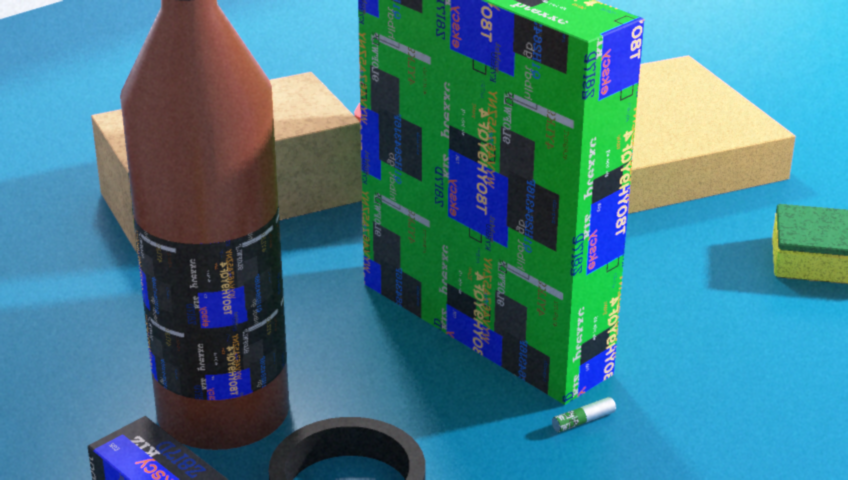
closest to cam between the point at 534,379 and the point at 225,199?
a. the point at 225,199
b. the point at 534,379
a
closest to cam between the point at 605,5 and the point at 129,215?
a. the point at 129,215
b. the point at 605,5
b
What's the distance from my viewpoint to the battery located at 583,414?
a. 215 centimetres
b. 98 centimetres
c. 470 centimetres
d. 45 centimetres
b
